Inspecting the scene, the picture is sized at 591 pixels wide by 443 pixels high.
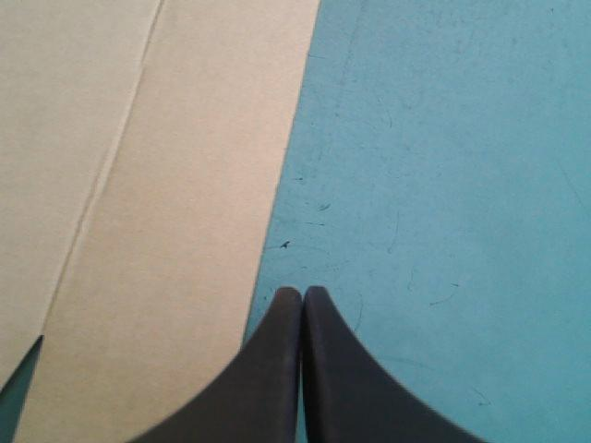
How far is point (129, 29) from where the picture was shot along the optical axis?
0.870 feet

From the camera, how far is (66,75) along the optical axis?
9.93 inches

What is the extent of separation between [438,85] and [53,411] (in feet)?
0.925

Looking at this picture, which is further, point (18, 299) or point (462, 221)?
point (462, 221)

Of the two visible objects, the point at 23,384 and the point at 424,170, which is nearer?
the point at 23,384

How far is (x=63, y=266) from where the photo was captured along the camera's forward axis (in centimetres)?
22.2

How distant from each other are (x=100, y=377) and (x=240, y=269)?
78 mm

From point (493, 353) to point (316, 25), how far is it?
23.1 cm

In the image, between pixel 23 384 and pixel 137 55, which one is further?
pixel 137 55

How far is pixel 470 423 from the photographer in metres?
0.247

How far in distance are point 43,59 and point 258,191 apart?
13.9 centimetres

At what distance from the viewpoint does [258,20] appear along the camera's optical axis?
28.8cm

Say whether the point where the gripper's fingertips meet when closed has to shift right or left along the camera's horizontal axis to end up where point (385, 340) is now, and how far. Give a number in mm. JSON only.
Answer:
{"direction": "right", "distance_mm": 49}

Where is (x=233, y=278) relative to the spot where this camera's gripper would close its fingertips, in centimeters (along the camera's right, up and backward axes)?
(-3.2, -0.7, -10.8)

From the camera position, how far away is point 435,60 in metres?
0.310

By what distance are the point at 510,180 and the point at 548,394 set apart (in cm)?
12.5

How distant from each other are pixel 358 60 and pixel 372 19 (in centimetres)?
3.4

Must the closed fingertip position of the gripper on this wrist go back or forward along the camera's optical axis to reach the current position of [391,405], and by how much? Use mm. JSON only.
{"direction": "back", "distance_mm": 54}

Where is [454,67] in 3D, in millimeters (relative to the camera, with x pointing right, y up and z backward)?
(108, 89, -310)

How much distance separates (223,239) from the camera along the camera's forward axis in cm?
23.6

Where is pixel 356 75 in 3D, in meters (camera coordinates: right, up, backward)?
(0.041, 0.082, -0.301)

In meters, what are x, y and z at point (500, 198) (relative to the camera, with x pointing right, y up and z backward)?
(0.128, 0.001, -0.286)

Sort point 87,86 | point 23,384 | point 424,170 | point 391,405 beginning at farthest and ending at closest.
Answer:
point 424,170 → point 87,86 → point 23,384 → point 391,405

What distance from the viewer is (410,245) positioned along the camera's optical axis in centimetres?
27.2

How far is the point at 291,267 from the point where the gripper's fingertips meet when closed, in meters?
0.139

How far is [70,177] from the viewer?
0.236 m

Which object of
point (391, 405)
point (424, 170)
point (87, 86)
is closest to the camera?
point (391, 405)
